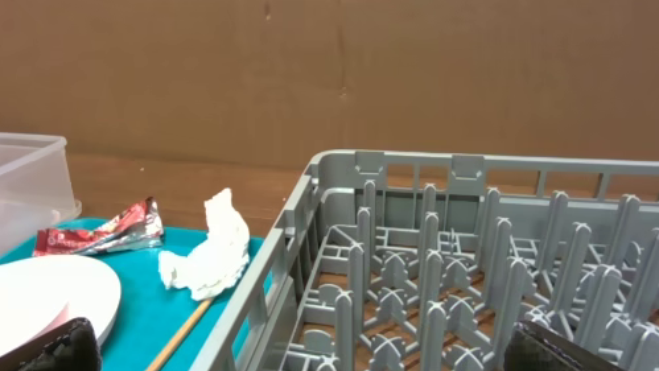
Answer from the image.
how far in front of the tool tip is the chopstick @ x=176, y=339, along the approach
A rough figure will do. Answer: 19 cm forward.
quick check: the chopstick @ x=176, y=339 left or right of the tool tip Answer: The answer is left.
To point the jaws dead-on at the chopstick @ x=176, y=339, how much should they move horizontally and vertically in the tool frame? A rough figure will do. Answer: You'd move 10 cm left and 18 cm down.
